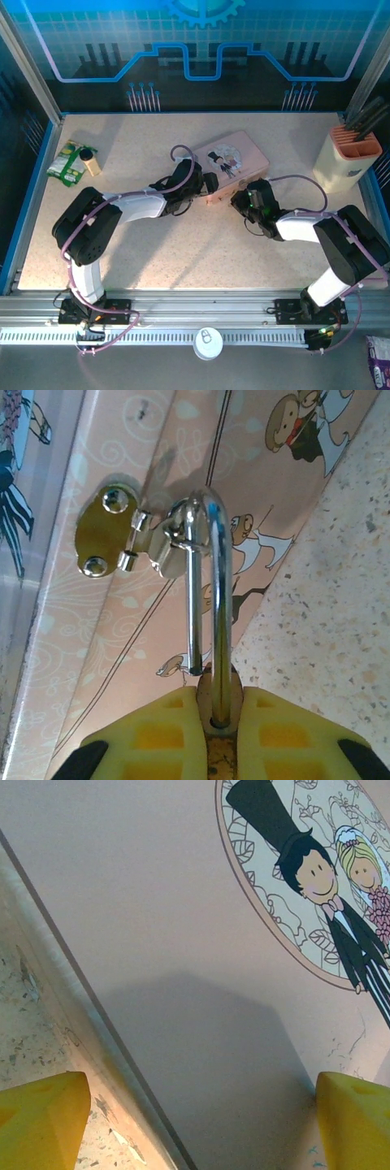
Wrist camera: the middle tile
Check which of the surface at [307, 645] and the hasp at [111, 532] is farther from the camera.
My answer is the surface at [307, 645].
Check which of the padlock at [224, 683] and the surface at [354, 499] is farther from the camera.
My answer is the surface at [354, 499].
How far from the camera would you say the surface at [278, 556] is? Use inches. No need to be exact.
Depth: 5 inches.
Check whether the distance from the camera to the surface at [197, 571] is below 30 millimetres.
no
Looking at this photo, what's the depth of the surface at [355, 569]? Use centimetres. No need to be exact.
I'd say 10 centimetres.
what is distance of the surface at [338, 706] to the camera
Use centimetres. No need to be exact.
The surface at [338, 706] sits about 11 centimetres away.
